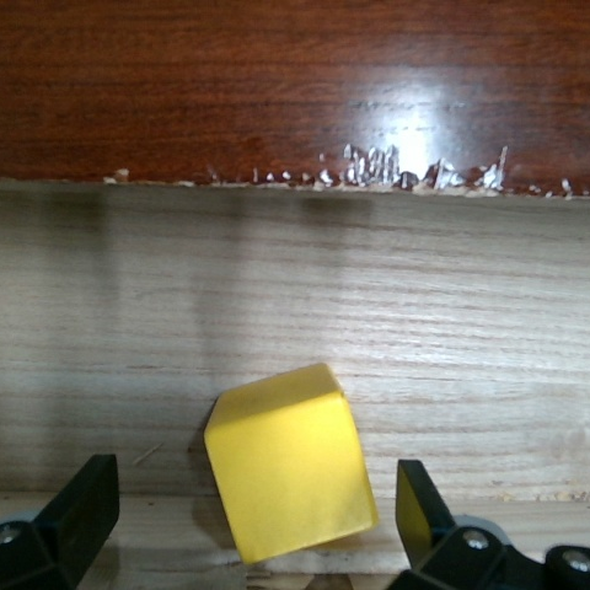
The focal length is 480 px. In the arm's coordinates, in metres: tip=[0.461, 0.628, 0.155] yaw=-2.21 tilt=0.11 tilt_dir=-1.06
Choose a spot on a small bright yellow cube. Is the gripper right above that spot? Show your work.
Small bright yellow cube: at (283, 445)
Where the gripper would land: (261, 470)
Gap right in the picture ≈ 0.008 m
Gap up in the picture ≈ 0.011 m
Picture right, in the arm's axes = (cos(yaw), sin(yaw)) = (cos(-2.21), sin(-2.21)) = (-0.597, -0.803)
Picture up, in the arm's axes = (-sin(yaw), cos(yaw)) = (0.803, -0.597)
Move = gap right × picture right + gap up × picture up = 0.008 × (-0.597, -0.803) + 0.011 × (0.803, -0.597) = (0.004, -0.013) m
New position = tip + move = (0.461, 0.628) + (0.004, -0.013) = (0.465, 0.615) m
Distance to move = √(0.004² + (-0.013)²) = 0.014 m
Lined up (within 0.02 m)? 0.014 < 0.02, so yes
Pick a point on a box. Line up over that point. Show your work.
Box: at (499, 337)
Where the gripper would land: (261, 470)
Gap right in the picture ≈ 0.107 m
Gap up in the picture ≈ 0.039 m
Picture right, in the arm's axes = (cos(yaw), sin(yaw)) = (cos(-2.21), sin(-2.21)) = (-0.597, -0.803)
Picture up, in the arm's axes = (-sin(yaw), cos(yaw)) = (0.803, -0.597)
Move = gap right × picture right + gap up × picture up = 0.107 × (-0.597, -0.803) + 0.039 × (0.803, -0.597) = (-0.033, -0.109) m
New position = tip + move = (0.461, 0.628) + (-0.033, -0.109) = (0.428, 0.519) m
Distance to move = √((-0.033)² + (-0.109)²) = 0.114 m
Lined up already (within 0.02 m)? 0.114 ≥ 0.02, so no
